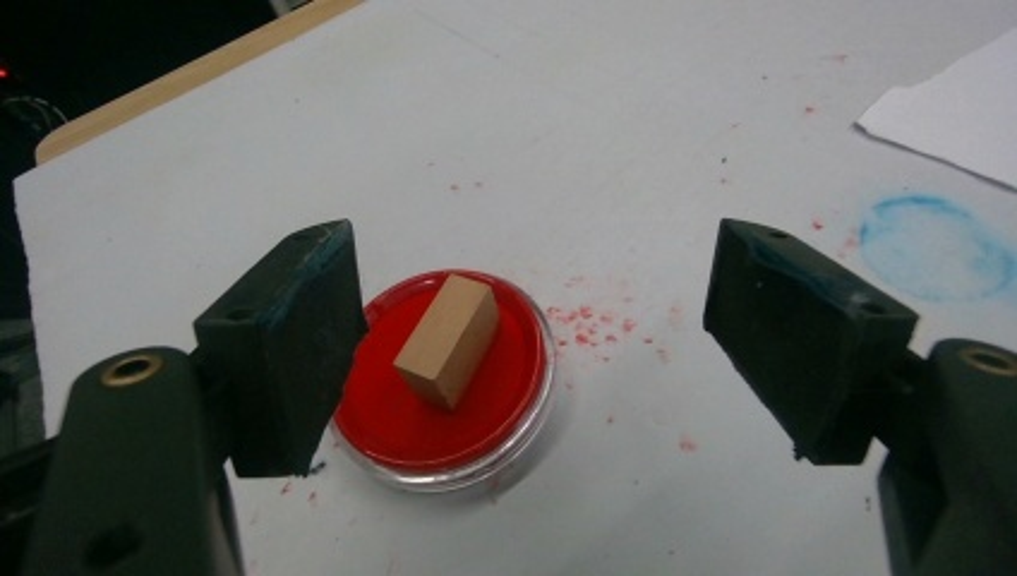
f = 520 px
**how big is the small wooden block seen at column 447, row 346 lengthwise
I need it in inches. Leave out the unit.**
1.6

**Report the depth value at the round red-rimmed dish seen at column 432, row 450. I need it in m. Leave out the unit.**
0.159

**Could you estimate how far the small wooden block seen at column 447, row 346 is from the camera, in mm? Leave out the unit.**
153

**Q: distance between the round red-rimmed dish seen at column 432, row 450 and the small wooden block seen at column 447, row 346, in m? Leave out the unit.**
0.033

